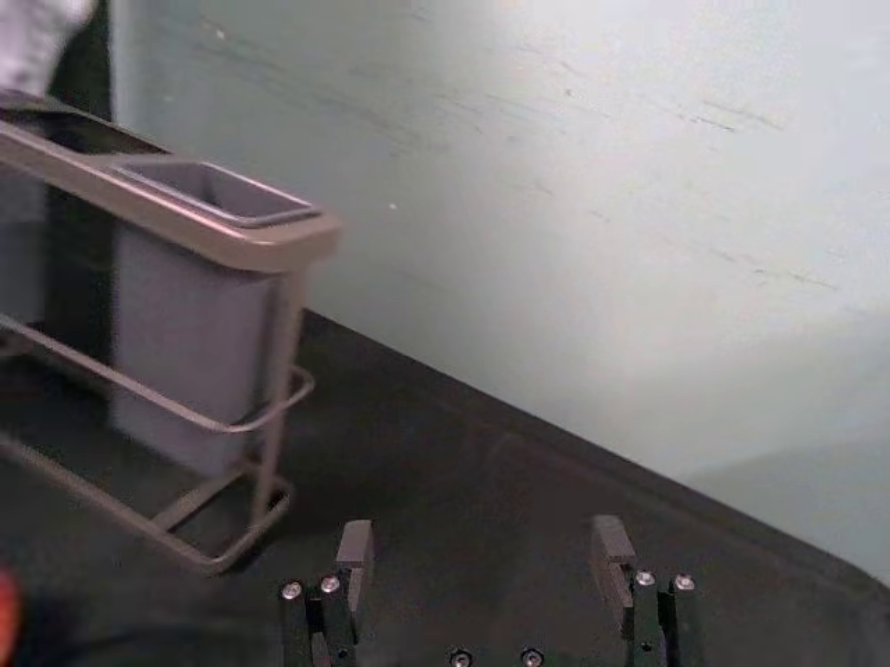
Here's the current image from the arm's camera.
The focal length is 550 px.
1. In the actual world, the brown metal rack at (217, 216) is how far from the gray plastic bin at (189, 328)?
Best guess: 5.1 centimeters.
